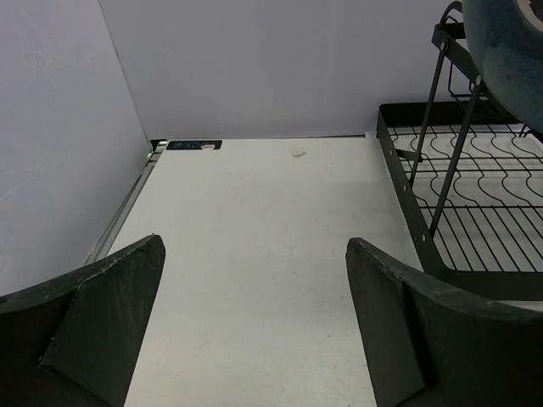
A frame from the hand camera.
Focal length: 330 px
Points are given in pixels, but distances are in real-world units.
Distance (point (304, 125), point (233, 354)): 0.471m
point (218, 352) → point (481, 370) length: 0.341m
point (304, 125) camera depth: 0.677m
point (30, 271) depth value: 0.409m
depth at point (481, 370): 0.057m
